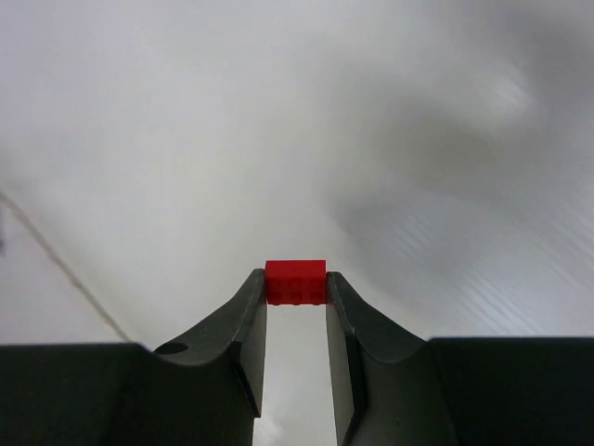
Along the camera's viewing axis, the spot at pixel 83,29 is 27.7 cm out.
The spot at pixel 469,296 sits 18.9 cm from the camera.
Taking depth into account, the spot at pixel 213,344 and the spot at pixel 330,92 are 15.2 cm apart.
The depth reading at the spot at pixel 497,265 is 17.6 cm.
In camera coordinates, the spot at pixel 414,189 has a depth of 18.5 cm.
